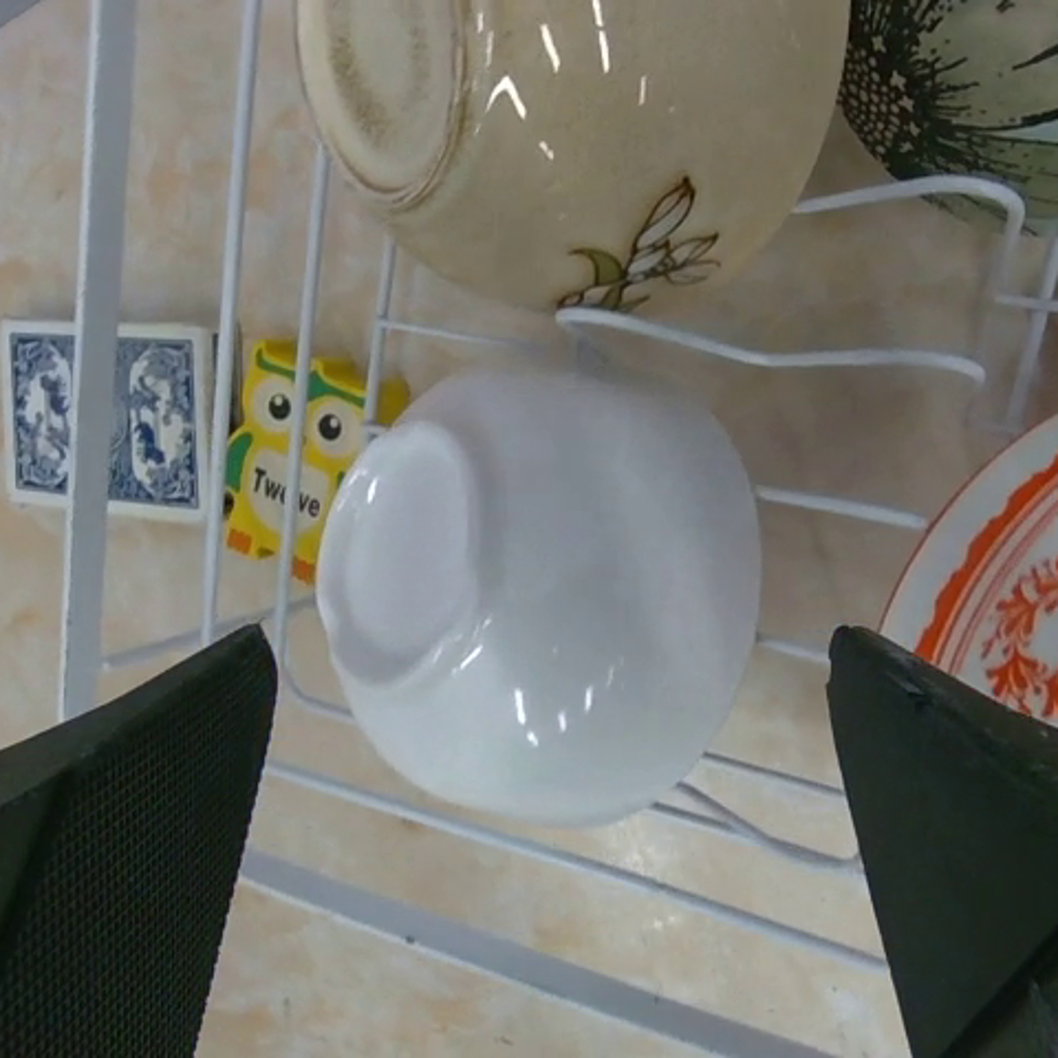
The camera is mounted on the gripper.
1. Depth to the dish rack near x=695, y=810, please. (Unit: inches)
11.4 inches
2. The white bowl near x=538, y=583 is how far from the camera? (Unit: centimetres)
17.8 centimetres
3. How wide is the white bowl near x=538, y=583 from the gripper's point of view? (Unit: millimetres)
94 millimetres
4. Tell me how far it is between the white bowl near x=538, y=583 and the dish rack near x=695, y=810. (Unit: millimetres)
143 millimetres
